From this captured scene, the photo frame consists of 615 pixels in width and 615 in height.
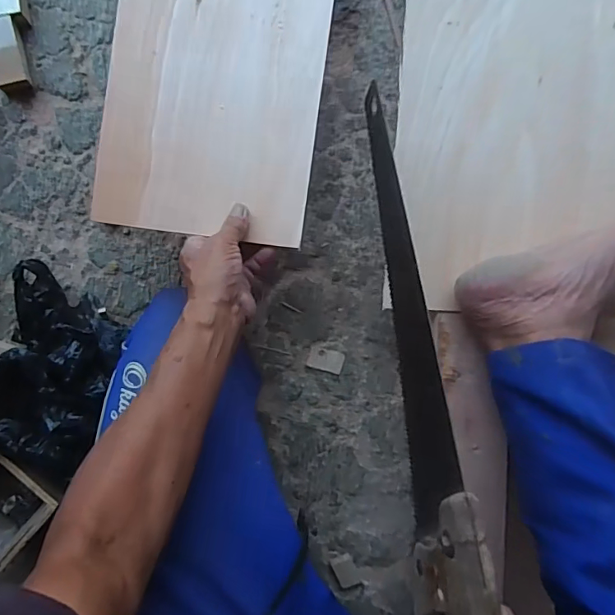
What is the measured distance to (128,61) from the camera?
0.48 meters

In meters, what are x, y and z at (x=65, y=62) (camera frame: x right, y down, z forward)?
(-0.320, -0.323, 0.582)

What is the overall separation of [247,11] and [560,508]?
562 mm

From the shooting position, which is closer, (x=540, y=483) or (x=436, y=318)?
(x=540, y=483)

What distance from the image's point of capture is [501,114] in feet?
1.86

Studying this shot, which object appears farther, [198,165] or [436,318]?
[436,318]

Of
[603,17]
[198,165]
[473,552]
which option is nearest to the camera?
[473,552]

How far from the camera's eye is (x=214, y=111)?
504 millimetres

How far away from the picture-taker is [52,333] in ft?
1.96

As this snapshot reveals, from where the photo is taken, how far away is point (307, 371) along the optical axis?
668 mm

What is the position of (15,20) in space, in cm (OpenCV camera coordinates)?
(-37.0, -36.4, 54.7)

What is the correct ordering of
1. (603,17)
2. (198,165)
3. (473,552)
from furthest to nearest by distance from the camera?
1. (603,17)
2. (198,165)
3. (473,552)

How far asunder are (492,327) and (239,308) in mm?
261

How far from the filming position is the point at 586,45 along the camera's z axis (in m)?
0.57

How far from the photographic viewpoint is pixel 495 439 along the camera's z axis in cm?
60.5

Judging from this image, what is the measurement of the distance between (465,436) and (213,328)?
333 millimetres

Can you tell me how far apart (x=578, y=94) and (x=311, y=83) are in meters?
0.27

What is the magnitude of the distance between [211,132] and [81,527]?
1.290ft

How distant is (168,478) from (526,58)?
545 mm

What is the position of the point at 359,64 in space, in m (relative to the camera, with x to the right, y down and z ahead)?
(0.055, -0.305, 0.640)

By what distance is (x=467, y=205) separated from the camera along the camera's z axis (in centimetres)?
57.4

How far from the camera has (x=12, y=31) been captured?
0.54 m
